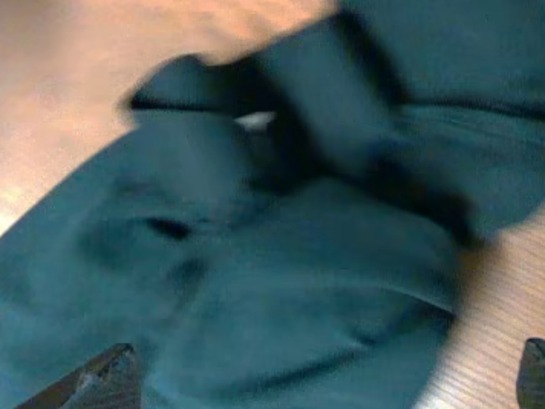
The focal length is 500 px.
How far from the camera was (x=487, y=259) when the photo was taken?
0.278 metres

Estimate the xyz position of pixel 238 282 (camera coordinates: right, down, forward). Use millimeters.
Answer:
(-16, 39, 250)

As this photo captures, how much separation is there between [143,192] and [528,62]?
10.20 inches

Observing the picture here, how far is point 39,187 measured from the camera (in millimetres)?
390

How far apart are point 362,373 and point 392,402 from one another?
0.086ft

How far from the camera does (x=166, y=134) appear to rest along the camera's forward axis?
28.3 centimetres

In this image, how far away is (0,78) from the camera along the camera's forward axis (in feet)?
1.339

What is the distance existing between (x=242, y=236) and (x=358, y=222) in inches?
2.37

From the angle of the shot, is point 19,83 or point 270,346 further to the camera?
point 19,83

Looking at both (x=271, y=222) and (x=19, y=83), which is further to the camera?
(x=19, y=83)

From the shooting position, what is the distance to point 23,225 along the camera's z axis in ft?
1.259

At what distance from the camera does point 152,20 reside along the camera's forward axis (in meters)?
0.364

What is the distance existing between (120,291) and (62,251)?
0.175ft

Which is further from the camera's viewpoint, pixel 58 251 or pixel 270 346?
pixel 58 251

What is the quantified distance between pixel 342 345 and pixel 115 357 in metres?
0.170

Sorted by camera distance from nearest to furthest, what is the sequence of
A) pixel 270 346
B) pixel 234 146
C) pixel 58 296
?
pixel 270 346 → pixel 234 146 → pixel 58 296

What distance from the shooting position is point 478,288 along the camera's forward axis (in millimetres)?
279

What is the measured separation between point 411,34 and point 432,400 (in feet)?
0.723

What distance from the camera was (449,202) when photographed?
27.2 centimetres

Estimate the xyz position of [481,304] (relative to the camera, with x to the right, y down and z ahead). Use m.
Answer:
(0.121, 0.058, 0.277)

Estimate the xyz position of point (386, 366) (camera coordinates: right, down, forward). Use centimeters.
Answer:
(5.8, 8.2, 24.7)

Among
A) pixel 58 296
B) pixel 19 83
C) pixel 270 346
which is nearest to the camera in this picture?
pixel 270 346

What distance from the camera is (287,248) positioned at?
246 mm
